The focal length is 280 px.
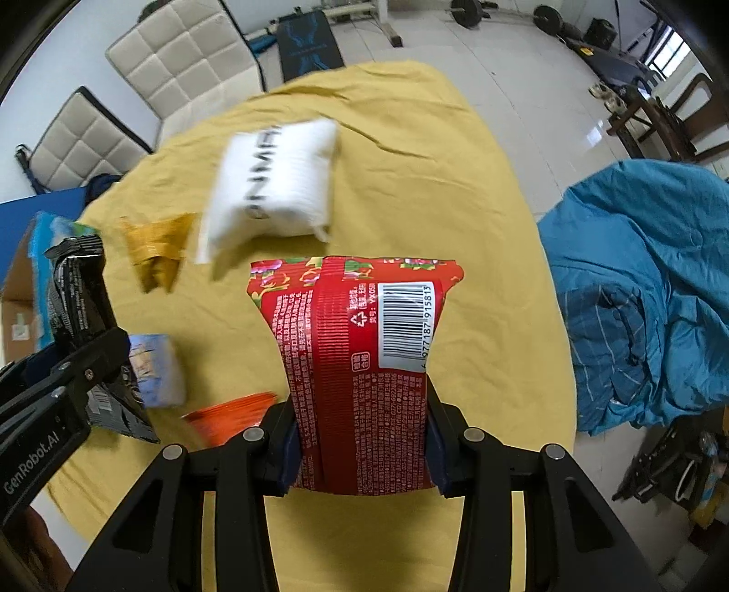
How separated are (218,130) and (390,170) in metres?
0.21

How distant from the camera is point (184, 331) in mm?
227

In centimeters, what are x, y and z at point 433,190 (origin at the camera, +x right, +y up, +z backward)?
(5.6, 9.3, -20.2)

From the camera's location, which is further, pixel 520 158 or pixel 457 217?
pixel 520 158

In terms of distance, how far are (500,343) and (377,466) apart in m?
0.14

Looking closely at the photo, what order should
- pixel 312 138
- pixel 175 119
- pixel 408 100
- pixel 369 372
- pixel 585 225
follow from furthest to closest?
1. pixel 175 119
2. pixel 585 225
3. pixel 408 100
4. pixel 312 138
5. pixel 369 372

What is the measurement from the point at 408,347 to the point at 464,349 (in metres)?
0.12

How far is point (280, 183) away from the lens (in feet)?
0.55

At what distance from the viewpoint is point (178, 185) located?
239 mm

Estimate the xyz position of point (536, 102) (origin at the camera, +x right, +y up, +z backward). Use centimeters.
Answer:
(90.6, 107.1, -93.6)

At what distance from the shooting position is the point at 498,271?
0.19 meters

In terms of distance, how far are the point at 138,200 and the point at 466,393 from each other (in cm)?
40.6

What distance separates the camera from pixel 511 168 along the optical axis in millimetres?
205

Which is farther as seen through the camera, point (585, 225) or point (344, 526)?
point (585, 225)

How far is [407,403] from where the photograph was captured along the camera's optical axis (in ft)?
0.29

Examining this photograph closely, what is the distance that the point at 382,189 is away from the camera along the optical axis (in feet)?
0.68

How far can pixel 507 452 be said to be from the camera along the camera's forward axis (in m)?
0.07

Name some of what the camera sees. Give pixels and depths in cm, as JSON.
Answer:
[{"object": "pale blue packet", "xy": [157, 369], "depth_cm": 20.6}, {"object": "red flowered packet", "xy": [360, 364], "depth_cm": 8.5}, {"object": "gold packet", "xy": [157, 255], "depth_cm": 20.6}, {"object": "white pouch", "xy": [278, 191], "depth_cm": 16.9}, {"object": "orange packet", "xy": [228, 417], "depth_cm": 18.1}]
